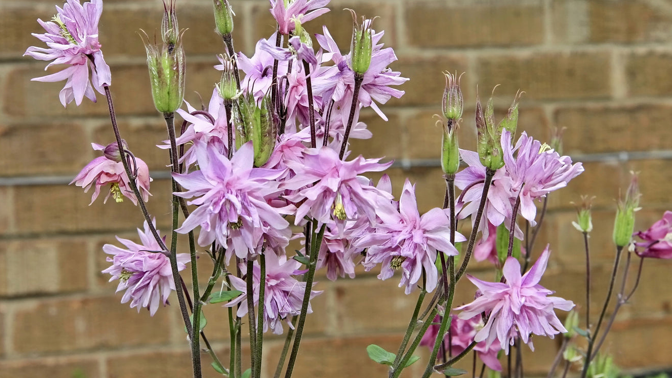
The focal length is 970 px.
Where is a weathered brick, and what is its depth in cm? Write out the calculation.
Position in the image: (86, 325)
Edges: (14, 327), (178, 314)
Apparent span = sqrt((178 - 14)^2 + (327 - 314)^2) = 165 px
Actual span ≈ 19.3 cm
Depth = focal length * actual span / apparent span = 970 * 19.3 / 165 = 113.5 cm
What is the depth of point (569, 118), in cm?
118.6
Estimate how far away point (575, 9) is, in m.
1.187
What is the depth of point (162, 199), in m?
1.138
